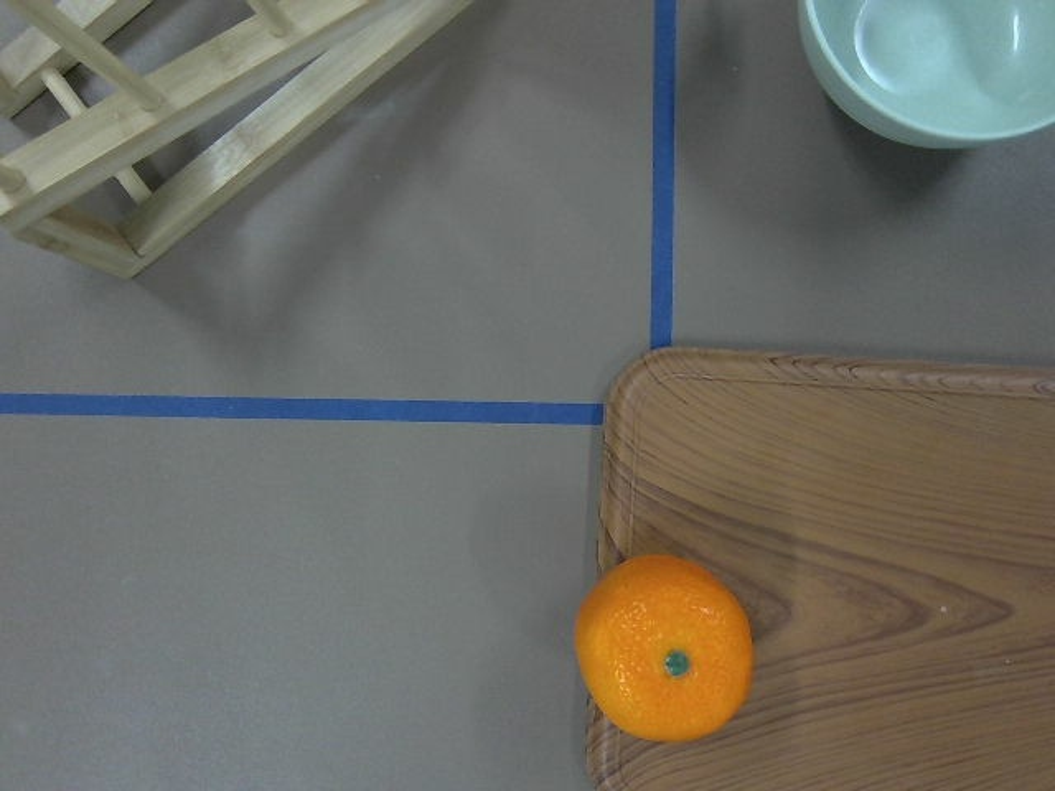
Looking at the orange @ (666, 646), how wide is it?
(A) 6.6 centimeters
(B) 12.1 centimeters
Answer: A
Tell me how far into the scene the orange @ (666, 646) sits, measured from the camera.
(A) 28.8 centimeters
(B) 15.5 centimeters
Answer: A
How far off is the wooden rack @ (180, 116) from whoever took this picture?
(A) 28.9 centimeters
(B) 17.6 centimeters
Answer: A
